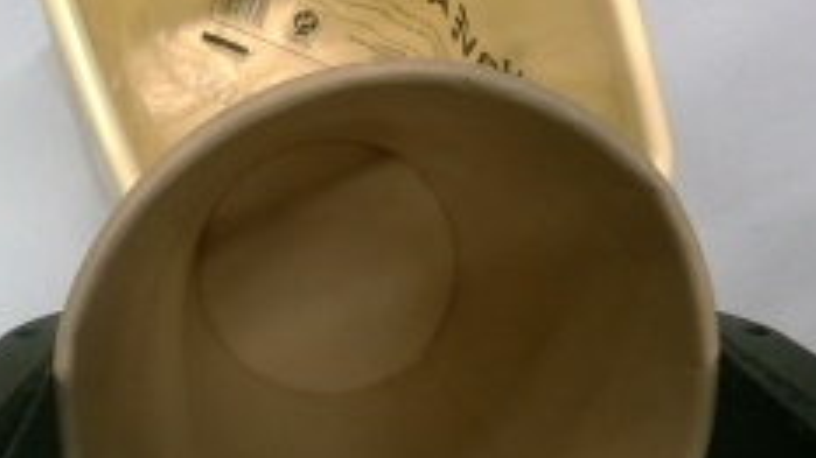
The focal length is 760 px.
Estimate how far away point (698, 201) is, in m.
0.397
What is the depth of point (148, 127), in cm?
32.5
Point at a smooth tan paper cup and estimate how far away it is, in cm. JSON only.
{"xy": [386, 344], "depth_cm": 14.4}
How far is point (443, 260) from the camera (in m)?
0.139
